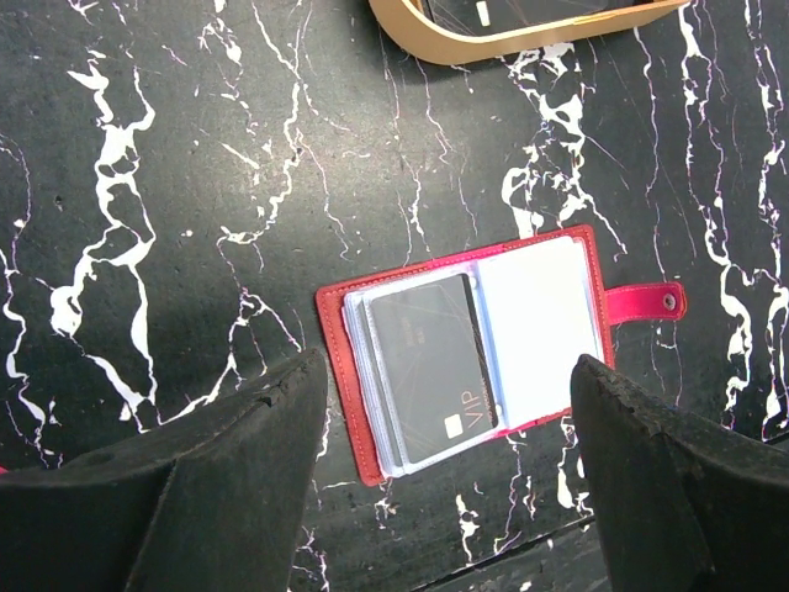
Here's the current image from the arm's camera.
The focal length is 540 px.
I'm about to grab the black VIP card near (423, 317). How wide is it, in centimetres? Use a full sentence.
The width of the black VIP card near (423, 317) is 5.2 cm.
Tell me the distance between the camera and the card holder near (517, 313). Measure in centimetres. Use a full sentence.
The card holder near (517, 313) appears at a camera distance of 28.4 cm.
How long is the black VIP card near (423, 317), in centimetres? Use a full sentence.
The span of the black VIP card near (423, 317) along its longest direction is 8.4 cm.
